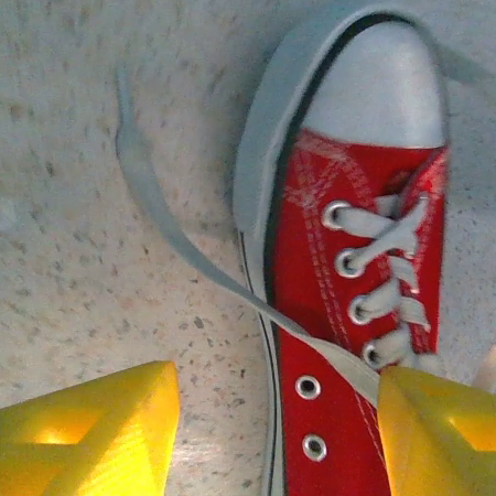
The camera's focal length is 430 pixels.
Q: Along the approach axis only, how far from the fingertips to the red canvas sneaker located at <340, 186> in cm?
A: 6.1 centimeters
Q: I need to line up with the red canvas sneaker located at <340, 186>. How far sideways in cm?
A: 1.9 centimeters right
Q: My hand camera: how far up or down to the red canvas sneaker located at <340, 186> from my aim in cm?
A: 2.3 centimeters up
